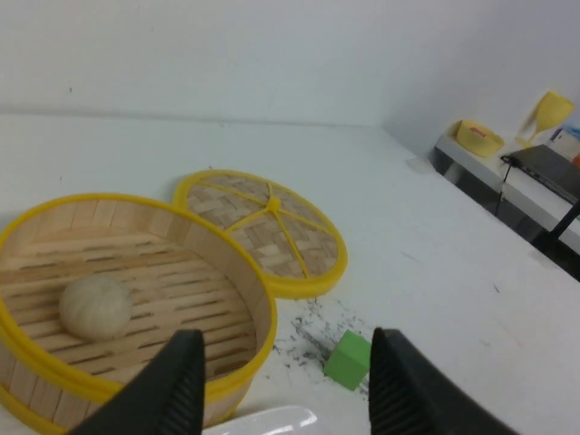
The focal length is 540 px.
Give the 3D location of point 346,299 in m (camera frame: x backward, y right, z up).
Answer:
(-0.622, 0.064, -0.093)

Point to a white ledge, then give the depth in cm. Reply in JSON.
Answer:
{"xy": [525, 176], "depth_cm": 130.5}

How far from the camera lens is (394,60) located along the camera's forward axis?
103.8 cm

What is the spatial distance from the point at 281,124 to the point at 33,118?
0.435 meters

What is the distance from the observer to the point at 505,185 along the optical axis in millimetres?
1228

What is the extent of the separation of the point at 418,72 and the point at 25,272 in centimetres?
89.4

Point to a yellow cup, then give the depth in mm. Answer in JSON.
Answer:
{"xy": [552, 111], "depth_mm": 1502}

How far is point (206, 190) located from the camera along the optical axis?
64.0 cm

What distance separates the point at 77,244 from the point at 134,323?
9.8cm

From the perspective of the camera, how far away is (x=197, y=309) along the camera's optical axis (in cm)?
46.6

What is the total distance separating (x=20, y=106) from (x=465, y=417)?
0.705m

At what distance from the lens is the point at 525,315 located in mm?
768

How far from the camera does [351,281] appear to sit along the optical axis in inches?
25.95

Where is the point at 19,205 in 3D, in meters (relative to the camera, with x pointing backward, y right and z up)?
(-0.525, -0.264, 0.012)

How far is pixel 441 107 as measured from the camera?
4.110ft

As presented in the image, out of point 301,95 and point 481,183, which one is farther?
point 481,183

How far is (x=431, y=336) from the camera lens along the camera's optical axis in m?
0.634

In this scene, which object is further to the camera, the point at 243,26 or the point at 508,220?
the point at 508,220
